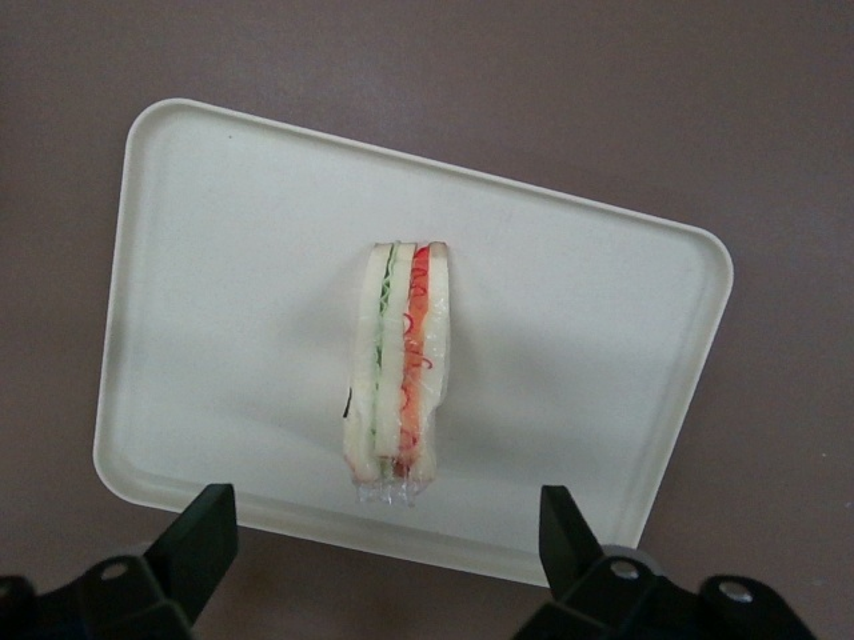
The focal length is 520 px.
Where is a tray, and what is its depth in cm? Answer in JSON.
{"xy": [589, 303], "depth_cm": 33.1}
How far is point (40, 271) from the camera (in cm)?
32.7
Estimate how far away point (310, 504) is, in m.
0.361
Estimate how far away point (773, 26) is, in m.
0.299
